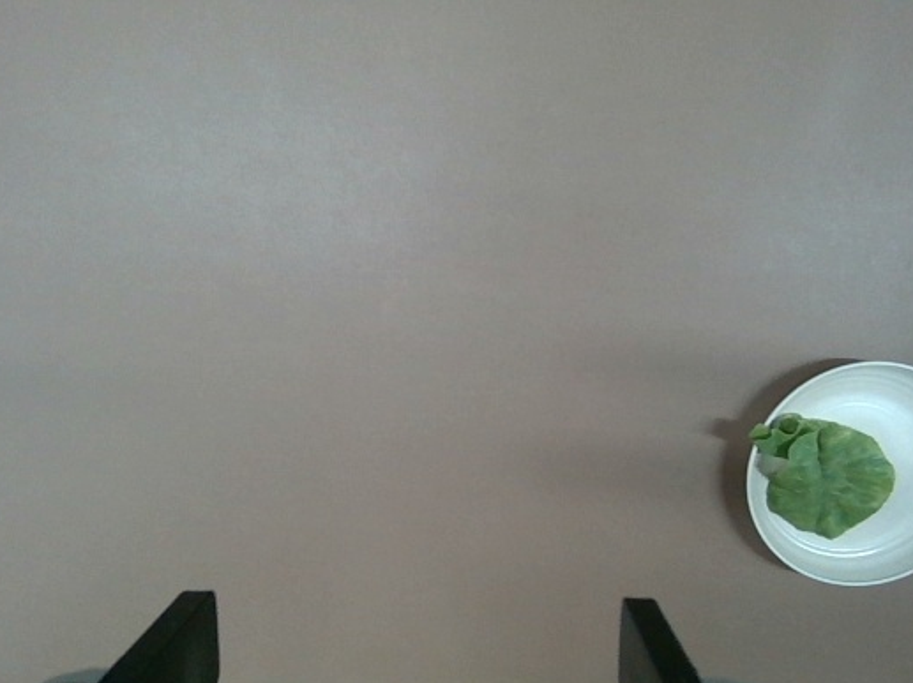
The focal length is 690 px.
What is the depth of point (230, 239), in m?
0.59
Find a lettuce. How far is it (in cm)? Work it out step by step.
Location: (832, 475)
Edges: (765, 458), (886, 499)
Size in pixels = √((886 − 765)² + (499 − 458)²) = 128 px
Actual size ≈ 10.7 cm
Distance from the camera = focal length × actual size ÷ size in pixels = 690 × 10.7 ÷ 128 = 57.7 cm
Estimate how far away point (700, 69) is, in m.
0.55
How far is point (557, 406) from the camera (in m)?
0.60
